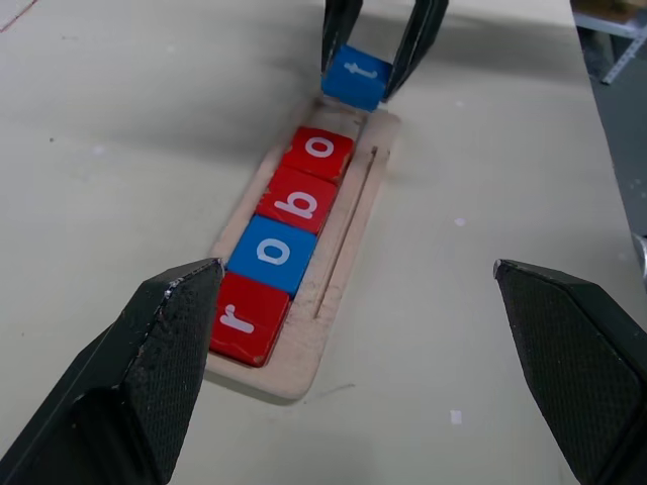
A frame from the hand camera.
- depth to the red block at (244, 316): 15.0 cm
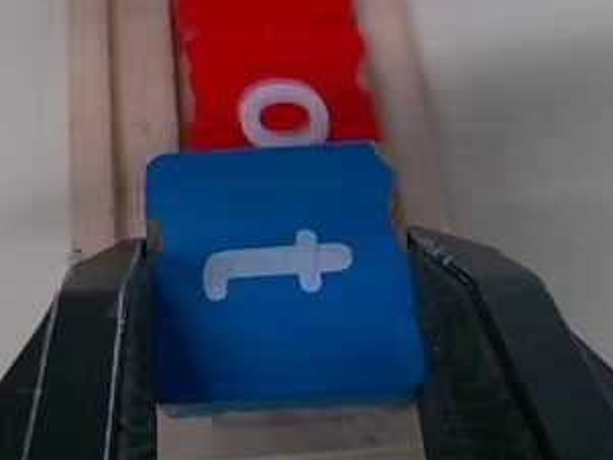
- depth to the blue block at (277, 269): 9.4 cm
